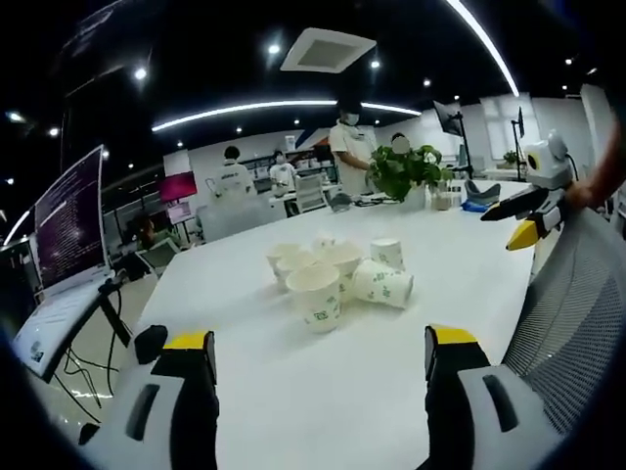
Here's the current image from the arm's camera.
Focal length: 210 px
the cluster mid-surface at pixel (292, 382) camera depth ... 8 in
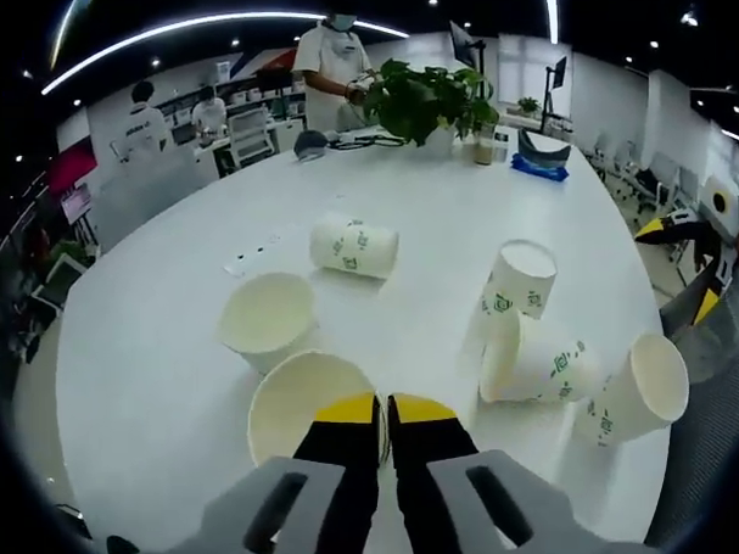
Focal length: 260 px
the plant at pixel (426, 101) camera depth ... 20 in
